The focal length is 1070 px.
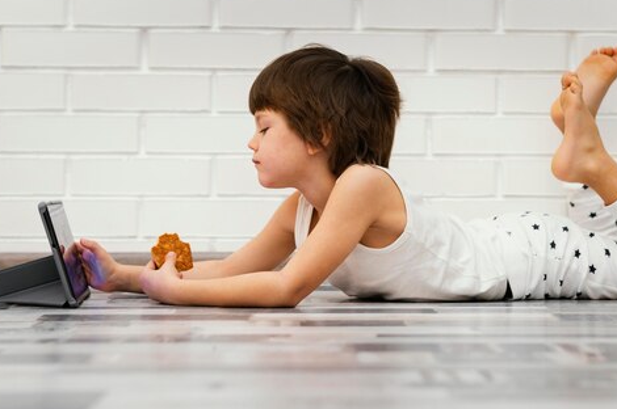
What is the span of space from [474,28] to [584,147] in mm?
565

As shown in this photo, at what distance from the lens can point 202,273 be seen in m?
2.25

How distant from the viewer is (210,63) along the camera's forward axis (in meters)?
2.60

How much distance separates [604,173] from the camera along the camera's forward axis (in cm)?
212

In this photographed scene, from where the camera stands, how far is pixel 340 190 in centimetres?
194

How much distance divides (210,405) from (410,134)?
1.59m

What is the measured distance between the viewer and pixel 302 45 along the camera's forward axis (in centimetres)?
258

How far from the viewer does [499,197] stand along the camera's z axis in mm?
2594

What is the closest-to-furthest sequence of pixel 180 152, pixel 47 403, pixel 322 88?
pixel 47 403 < pixel 322 88 < pixel 180 152

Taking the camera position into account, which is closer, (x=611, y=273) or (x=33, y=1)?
(x=611, y=273)

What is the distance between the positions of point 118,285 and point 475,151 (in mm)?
933

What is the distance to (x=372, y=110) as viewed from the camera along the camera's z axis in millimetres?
2080

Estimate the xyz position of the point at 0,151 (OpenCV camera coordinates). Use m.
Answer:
(-0.75, -0.13, 2.62)

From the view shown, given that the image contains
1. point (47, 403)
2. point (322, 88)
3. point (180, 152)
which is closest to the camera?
point (47, 403)

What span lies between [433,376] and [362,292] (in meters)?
0.94

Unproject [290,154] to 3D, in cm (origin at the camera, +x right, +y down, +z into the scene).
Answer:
(-3, -10, 203)

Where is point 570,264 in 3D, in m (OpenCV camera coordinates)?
(0.54, 0.12, 2.20)

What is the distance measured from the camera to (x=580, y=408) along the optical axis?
1067 millimetres

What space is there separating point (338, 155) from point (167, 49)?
2.39ft

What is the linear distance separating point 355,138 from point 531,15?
0.77 m

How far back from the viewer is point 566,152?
2.16 m

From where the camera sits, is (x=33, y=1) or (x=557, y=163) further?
(x=33, y=1)

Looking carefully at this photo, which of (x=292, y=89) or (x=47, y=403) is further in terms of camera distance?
(x=292, y=89)
